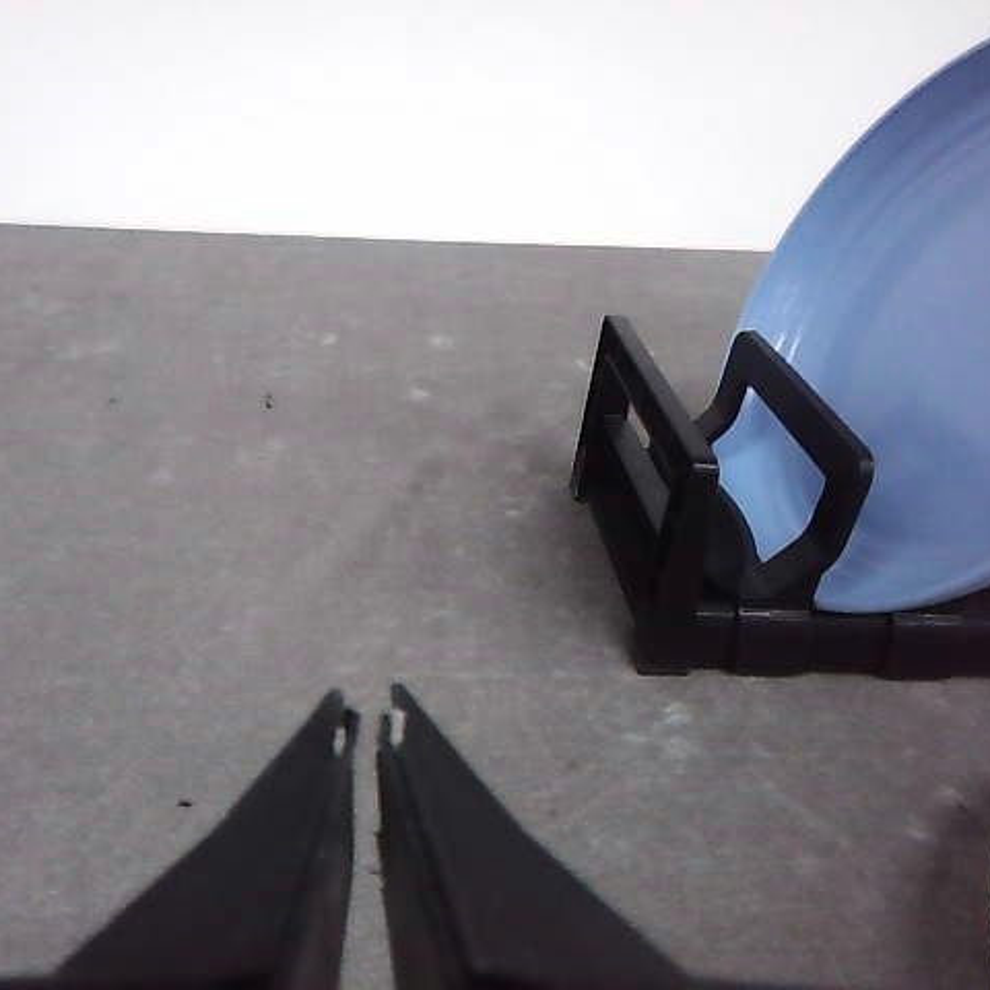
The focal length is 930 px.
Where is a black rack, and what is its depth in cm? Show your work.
Pixel: (714, 607)
Endpoints: (784, 673), (789, 366)
Apparent size = √((789 − 784)² + (673 − 366)²) = 307 px
Actual size ≈ 10.7 cm
Depth = focal length × actual size / apparent size = 930 × 10.7 / 307 = 32.4 cm
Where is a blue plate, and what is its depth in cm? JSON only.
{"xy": [879, 287], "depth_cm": 36.7}
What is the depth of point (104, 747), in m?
0.274
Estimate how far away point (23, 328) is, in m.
0.543
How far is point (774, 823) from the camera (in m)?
0.261
